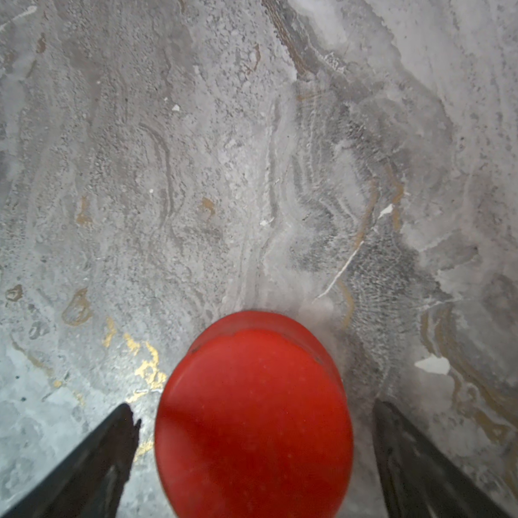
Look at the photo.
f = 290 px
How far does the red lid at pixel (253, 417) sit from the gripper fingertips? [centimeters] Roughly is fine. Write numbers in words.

One centimetre.

